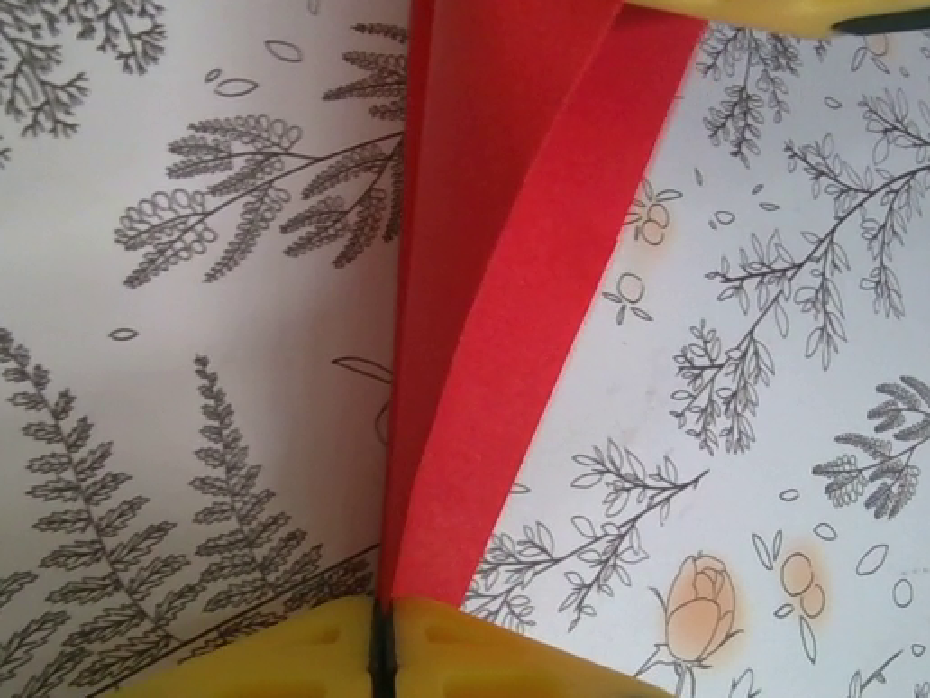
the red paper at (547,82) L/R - right
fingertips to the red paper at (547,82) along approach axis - 9 mm
